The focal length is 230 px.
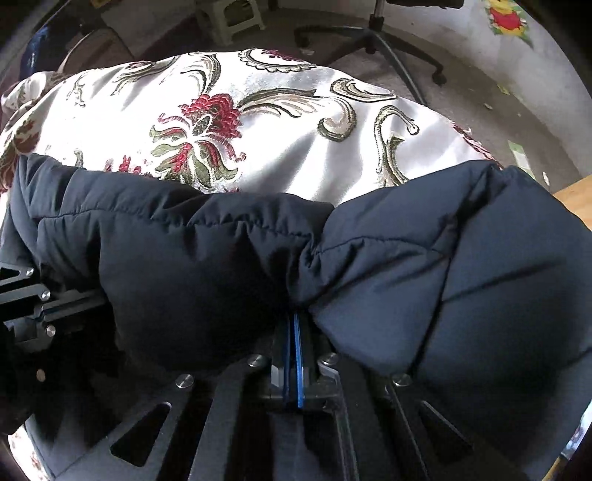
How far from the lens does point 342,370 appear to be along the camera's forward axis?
72 millimetres

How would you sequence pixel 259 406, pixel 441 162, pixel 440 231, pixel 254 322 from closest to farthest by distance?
pixel 259 406, pixel 440 231, pixel 254 322, pixel 441 162

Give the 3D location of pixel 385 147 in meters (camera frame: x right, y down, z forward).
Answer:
(0.062, -0.072, 0.129)

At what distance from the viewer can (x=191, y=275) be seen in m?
0.098

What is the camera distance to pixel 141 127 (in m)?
0.113

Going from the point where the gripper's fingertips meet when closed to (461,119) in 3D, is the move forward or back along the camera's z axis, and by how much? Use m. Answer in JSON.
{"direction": "forward", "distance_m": 0.472}

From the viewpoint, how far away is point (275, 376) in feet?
0.238

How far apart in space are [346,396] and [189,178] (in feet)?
0.455

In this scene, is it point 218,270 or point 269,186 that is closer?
point 218,270

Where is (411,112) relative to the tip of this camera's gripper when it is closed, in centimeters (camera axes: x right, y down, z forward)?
(9.3, -15.1, 0.4)

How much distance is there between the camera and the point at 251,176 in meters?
0.128

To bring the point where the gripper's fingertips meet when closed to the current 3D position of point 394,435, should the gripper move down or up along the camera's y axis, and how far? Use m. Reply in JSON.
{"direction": "down", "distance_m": 0.018}

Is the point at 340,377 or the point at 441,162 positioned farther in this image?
the point at 441,162

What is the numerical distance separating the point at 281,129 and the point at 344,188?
0.055 meters

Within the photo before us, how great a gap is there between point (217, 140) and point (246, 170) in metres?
0.029

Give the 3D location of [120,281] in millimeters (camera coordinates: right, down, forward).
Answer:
(-90, 13, 94)

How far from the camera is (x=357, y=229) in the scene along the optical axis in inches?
3.93

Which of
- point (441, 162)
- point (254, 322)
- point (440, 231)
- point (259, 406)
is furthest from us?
point (441, 162)

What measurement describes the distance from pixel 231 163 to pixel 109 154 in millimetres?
98

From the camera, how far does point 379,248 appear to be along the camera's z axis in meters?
0.093

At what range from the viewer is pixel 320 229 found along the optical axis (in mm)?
110

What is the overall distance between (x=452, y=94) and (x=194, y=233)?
116.2cm

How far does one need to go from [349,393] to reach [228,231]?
0.082 metres

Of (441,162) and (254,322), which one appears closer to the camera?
(254,322)

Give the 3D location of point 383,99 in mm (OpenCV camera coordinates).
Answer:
(71, -123, 135)

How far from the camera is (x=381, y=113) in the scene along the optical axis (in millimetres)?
132

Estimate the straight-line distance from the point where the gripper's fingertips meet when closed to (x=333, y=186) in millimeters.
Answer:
82
